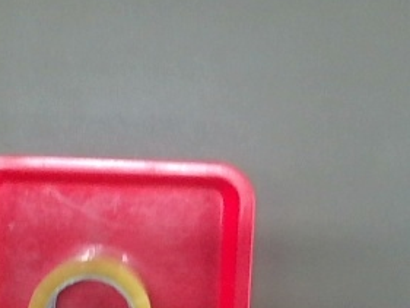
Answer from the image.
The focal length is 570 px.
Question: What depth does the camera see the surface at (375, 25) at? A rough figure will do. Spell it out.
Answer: twenty-two inches

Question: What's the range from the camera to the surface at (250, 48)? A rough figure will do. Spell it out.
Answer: twenty-two inches

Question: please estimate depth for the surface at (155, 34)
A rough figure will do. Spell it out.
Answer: twenty-one inches

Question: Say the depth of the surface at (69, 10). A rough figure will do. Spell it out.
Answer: twenty-one inches

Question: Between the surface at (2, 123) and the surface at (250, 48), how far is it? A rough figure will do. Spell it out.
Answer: ten inches

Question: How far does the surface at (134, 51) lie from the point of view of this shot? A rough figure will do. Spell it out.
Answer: twenty-one inches

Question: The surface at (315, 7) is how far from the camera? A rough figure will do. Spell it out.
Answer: twenty-two inches

